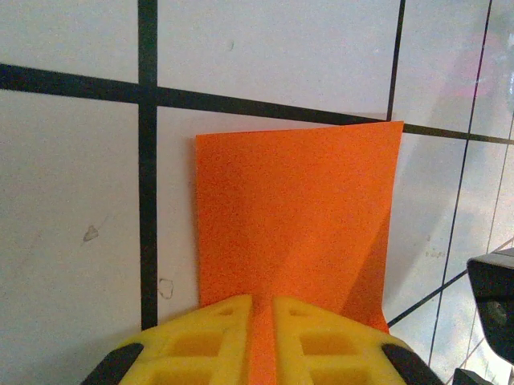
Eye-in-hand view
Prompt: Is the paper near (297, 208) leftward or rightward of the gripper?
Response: right

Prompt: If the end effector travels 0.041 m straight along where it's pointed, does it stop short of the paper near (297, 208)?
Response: Nope

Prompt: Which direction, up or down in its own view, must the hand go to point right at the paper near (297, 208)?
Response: up

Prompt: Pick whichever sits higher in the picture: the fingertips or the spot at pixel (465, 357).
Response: The fingertips

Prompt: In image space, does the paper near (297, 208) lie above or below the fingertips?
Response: Above

